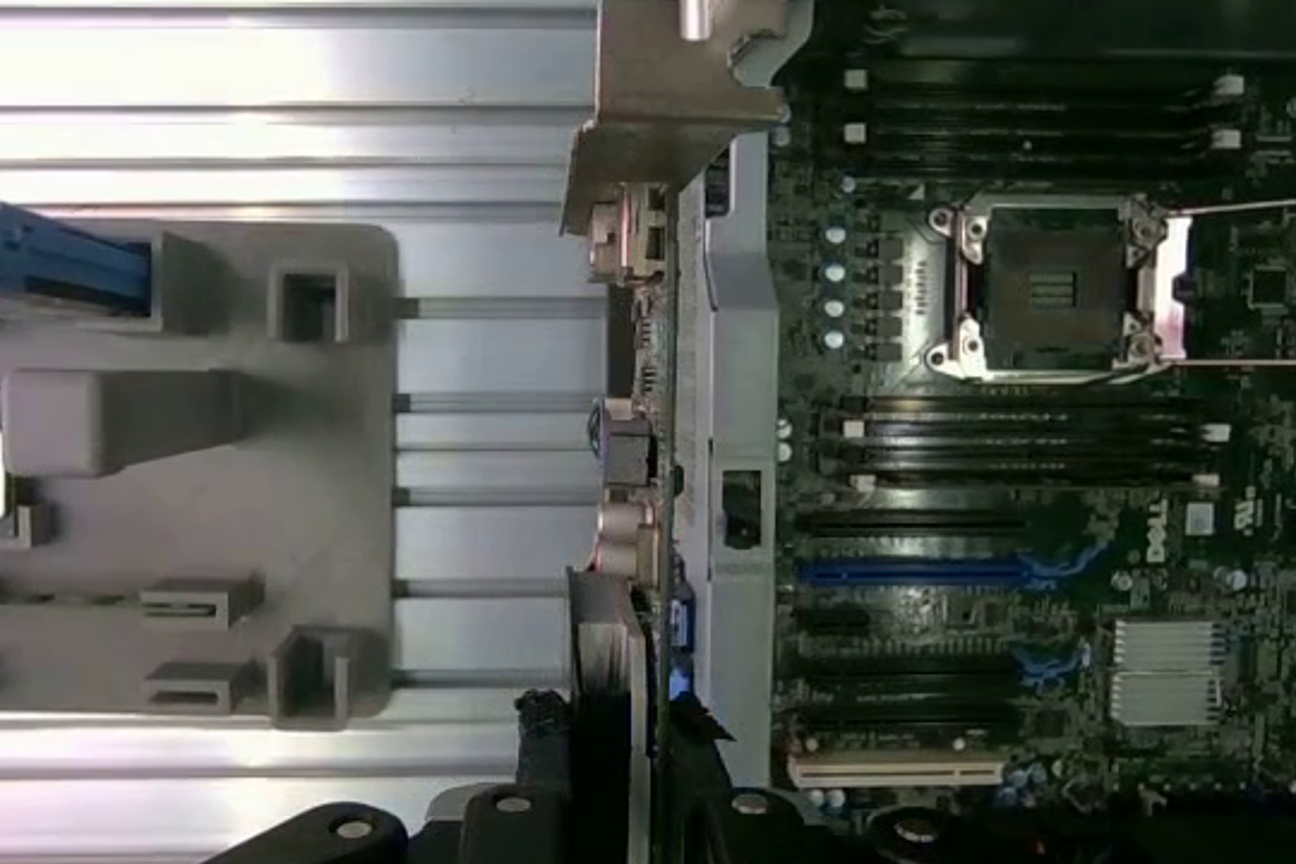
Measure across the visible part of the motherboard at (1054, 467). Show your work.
Actual size ≈ 30.8 cm
Edge pixels: (1054, 63), (1054, 807)
Size in pixels = 807 − 63 = 744 px
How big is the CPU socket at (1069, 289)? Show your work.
Actual size ≈ 8.3 cm
Edge pixels: (952, 287), (1154, 291)
Size in pixels = √((1154 − 952)² + (291 − 287)²) = 202 px
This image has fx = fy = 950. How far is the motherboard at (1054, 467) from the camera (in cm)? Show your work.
Depth = focal length × actual size ÷ size in pixels = 950 × 30.8 ÷ 744 = 39.3 cm
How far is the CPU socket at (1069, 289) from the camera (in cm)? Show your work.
Depth = focal length × actual size ÷ size in pixels = 950 × 8.3 ÷ 202 = 39.0 cm
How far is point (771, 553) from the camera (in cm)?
23.7
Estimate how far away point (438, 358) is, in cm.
40.1
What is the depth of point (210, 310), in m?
0.390
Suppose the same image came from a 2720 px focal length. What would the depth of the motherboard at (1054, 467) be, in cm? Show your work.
Depth = focal length × actual size ÷ size in pixels = 2720 × 30.8 ÷ 744 = 112.6 cm
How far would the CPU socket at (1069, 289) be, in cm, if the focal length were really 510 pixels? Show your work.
Depth = focal length × actual size ÷ size in pixels = 510 × 8.3 ÷ 202 = 21.0 cm
